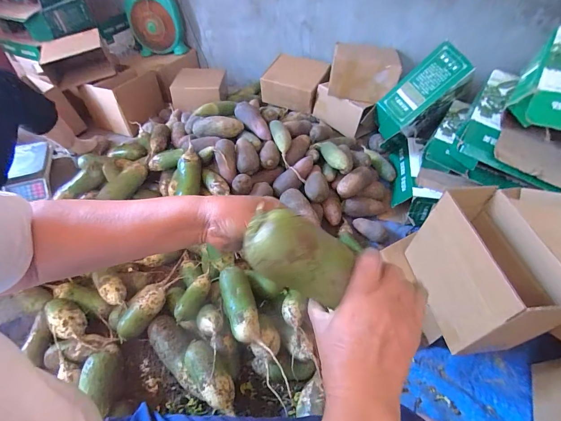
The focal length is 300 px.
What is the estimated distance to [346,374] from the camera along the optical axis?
0.241m

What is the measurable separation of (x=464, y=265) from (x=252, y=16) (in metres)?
1.415

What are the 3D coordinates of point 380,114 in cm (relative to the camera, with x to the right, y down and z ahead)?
(34.9, -33.3, 104.4)

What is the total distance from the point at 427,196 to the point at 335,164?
304 mm

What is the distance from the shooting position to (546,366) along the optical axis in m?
0.621

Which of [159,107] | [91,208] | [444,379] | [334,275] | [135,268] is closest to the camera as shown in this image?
[334,275]

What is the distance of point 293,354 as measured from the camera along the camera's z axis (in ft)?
2.144

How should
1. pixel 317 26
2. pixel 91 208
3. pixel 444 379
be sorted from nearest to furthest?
pixel 91 208 < pixel 444 379 < pixel 317 26

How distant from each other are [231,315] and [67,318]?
38.7 cm

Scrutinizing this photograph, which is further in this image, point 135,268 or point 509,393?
point 135,268

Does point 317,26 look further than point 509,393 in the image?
Yes

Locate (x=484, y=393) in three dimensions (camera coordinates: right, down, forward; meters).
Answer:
(0.448, 0.402, 0.658)

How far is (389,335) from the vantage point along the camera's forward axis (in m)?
0.248

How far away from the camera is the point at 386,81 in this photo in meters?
1.124

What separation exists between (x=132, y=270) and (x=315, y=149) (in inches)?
28.27

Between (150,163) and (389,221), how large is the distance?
85.8 centimetres

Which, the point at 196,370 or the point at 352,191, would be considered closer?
the point at 196,370

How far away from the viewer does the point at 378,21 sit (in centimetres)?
117.4

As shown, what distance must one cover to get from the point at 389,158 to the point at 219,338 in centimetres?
88.3

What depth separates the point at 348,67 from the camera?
110.1 centimetres

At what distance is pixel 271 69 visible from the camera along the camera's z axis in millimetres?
1345

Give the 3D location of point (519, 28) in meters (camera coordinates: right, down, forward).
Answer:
(0.771, -0.588, 0.967)

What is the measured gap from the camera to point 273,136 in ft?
3.447
